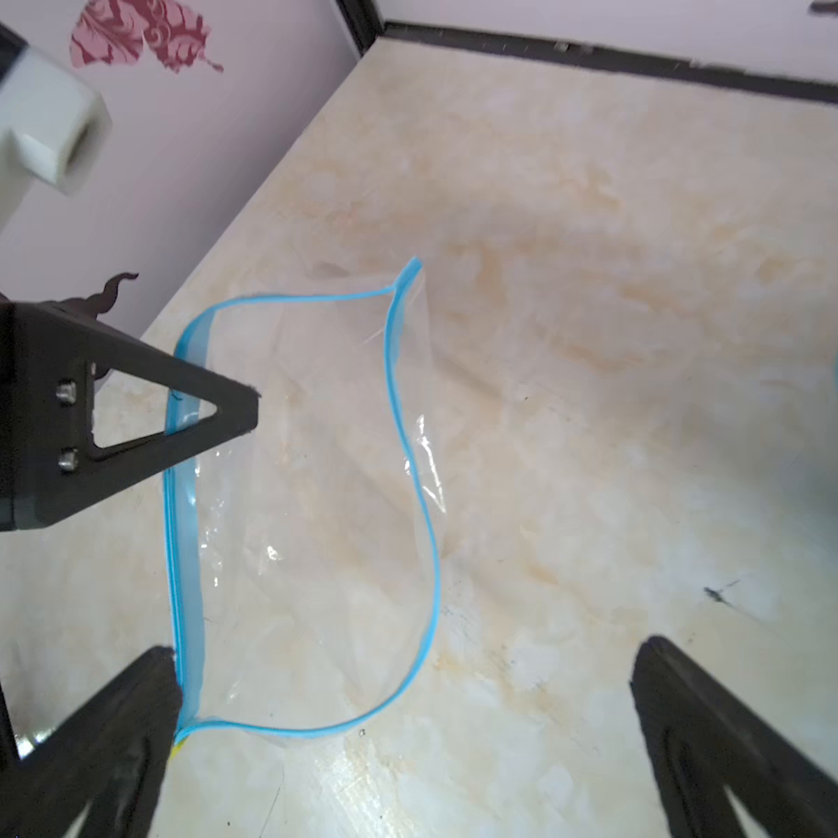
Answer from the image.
so is the stiffer blue zipper at x=436, y=590 left of the tool tip or what
Yes or no? no
How far forward until the jaws are level with the stiffer blue zipper at x=436, y=590 in millimetres? A rough figure will do. roughly 146 mm
